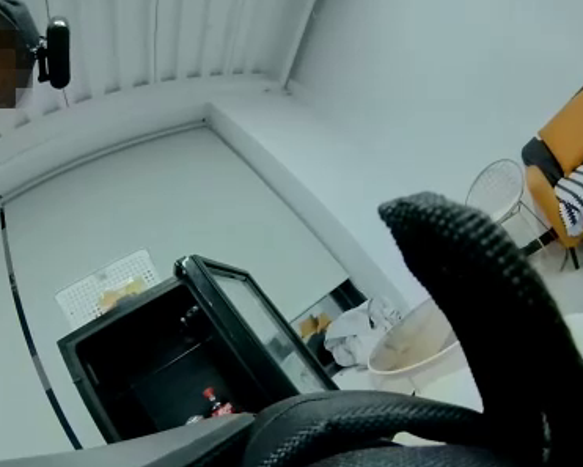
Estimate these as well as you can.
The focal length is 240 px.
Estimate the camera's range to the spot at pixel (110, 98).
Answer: I'd say 153.6 cm.
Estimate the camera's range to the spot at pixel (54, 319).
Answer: I'd say 78.2 cm.
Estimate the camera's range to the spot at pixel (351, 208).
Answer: I'd say 163.9 cm.
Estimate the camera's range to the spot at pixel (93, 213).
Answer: I'd say 122.0 cm.
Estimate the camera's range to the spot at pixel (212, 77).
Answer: I'd say 213.8 cm.
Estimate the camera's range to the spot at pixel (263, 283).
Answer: I'd say 131.7 cm.
